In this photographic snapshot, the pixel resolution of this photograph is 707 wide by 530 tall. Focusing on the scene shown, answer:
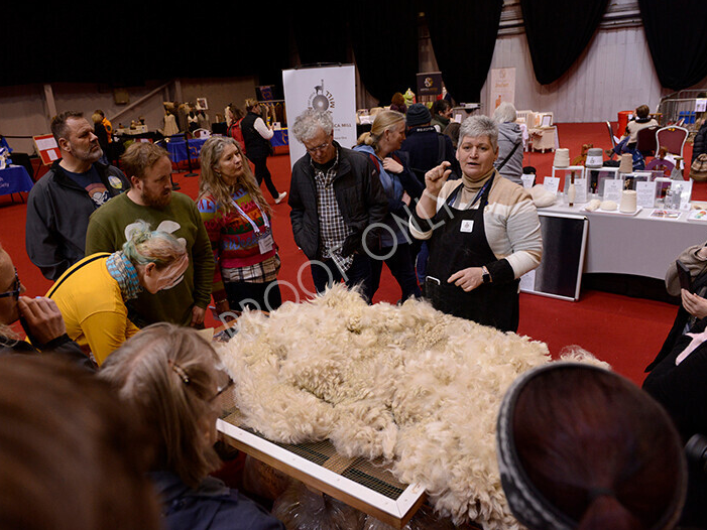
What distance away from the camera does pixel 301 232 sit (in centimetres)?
308

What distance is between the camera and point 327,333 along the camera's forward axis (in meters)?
1.67

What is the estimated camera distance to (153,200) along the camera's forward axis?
2296mm

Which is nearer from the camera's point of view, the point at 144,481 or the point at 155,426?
the point at 144,481

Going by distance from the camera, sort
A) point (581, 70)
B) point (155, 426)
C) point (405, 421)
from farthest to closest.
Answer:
point (581, 70) → point (405, 421) → point (155, 426)

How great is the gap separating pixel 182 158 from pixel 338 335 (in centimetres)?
1102

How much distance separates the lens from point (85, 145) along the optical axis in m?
2.62

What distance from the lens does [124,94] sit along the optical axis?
15811mm

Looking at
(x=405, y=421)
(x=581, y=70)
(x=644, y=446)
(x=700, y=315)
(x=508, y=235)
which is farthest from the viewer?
(x=581, y=70)

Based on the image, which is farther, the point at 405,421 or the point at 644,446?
the point at 405,421

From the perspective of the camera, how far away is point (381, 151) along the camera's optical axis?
3537 millimetres

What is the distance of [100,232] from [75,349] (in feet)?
2.77

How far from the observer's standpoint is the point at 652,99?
47.6 ft

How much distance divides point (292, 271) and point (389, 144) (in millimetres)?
2114

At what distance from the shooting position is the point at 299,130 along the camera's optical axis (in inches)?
110

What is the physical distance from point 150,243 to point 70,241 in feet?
3.71

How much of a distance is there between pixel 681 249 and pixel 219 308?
3473 mm

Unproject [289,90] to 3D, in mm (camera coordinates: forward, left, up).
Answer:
(5293, 701, 1925)

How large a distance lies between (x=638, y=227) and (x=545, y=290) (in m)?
0.91

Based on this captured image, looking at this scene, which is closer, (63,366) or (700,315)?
(63,366)

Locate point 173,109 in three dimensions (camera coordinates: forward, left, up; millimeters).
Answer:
(13528, 5082, 4407)

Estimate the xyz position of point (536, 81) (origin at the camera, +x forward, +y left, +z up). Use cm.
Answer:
(1608, -602, 608)

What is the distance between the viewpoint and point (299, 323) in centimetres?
177
